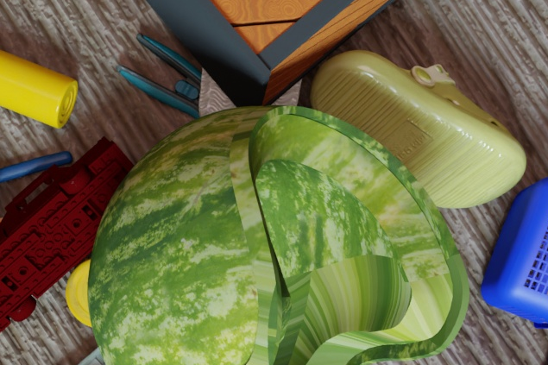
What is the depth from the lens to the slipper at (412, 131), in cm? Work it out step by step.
Opposite edges: (337, 54), (509, 190)
True size across the view: about 17.9 cm
Size in the image = sqrt((509 - 337)^2 + (190 - 54)^2) = 219 px
Focal length: about 790 px
Depth = focal length * true size / size in the image = 790 * 17.9 / 219 = 64.6 cm
